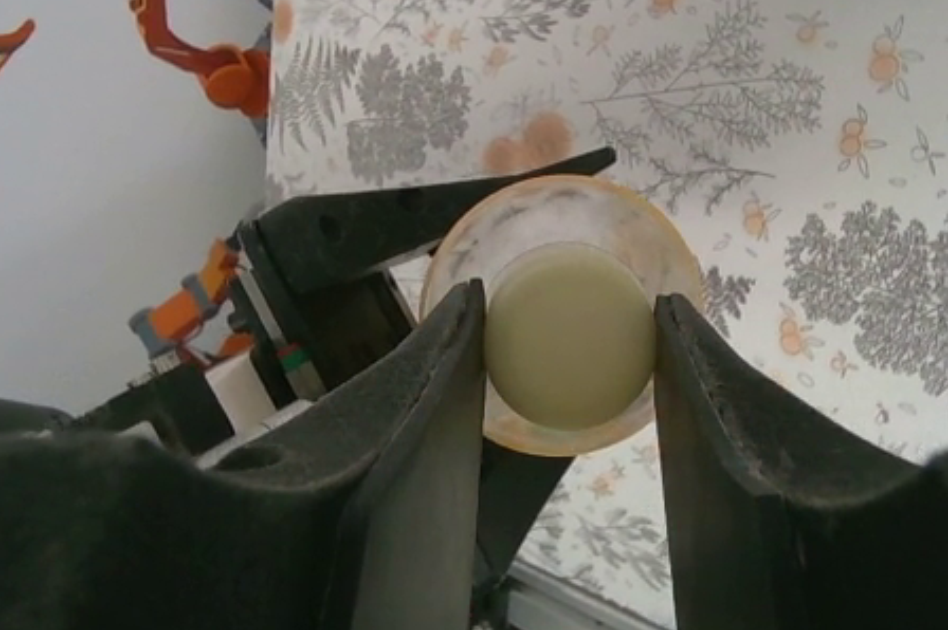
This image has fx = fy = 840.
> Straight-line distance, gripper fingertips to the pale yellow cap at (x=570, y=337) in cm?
1.6 centimetres
